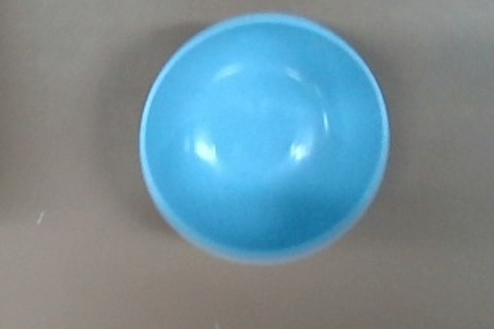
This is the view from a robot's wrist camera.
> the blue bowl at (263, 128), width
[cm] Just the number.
13.5
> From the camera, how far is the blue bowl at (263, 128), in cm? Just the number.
37.0
